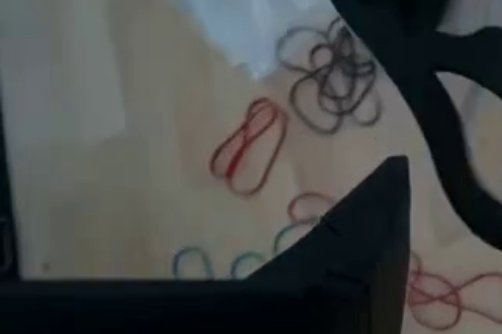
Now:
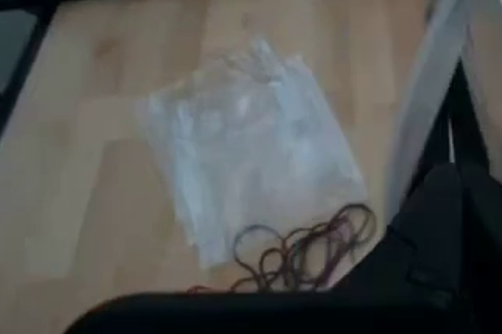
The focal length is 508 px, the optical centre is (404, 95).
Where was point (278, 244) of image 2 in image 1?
[321, 39]
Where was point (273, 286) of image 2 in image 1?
[332, 77]
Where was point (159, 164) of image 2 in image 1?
[170, 2]
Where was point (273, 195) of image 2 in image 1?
out of view
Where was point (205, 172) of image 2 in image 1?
out of view
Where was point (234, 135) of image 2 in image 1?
out of view
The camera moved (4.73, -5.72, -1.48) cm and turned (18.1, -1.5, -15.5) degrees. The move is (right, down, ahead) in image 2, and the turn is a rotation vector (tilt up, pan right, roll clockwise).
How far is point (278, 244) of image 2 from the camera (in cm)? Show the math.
Match in image 1: (321, 39)
Lens distortion: small
Corrected for the turn = (321, 39) rotated by (-18.1, 1.5, 15.5) degrees = (330, 180)
Shift in y = 180 − 244 = -64 px
Pixels from centre = 180 − 95 = 85 px
Depth = (focal length × move down − pixels from centre × move ahead) ÷ shift = (508 × (-5.72) − 85 × (-1.48)) ÷ (-64) = (-2905.76 − (-125.8)) ÷ (-64) = -2779.96 ÷ (-64) = 43.4 cm
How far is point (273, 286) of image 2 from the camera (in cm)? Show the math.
Match in image 1: (332, 77)
Lens distortion: small
Corrected for the turn = (332, 77) rotated by (-18.1, 1.5, 15.5) degrees = (329, 221)
Shift in y = 221 − 286 = -65 px
Pixels from centre = 221 − 95 = 126 px
Depth = (focal length × move down − pixels from centre × move ahead) ÷ shift = (508 × (-5.72) − 126 × (-1.48)) ÷ (-65) = (-2905.76 − (-186.48)) ÷ (-65) = -2719.28 ÷ (-65) = 41.8 cm
